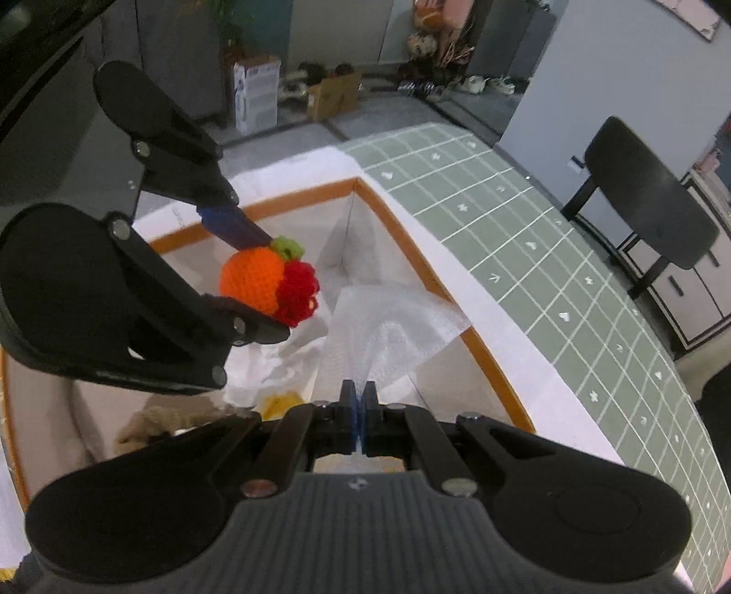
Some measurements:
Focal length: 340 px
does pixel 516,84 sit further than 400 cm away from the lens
no
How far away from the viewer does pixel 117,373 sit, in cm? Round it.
I'd estimate 7 cm.
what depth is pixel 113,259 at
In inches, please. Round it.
Its depth is about 3 in.
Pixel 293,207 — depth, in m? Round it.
0.23 m or so.
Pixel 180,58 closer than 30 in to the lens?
no
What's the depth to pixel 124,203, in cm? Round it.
Roughly 9 cm.
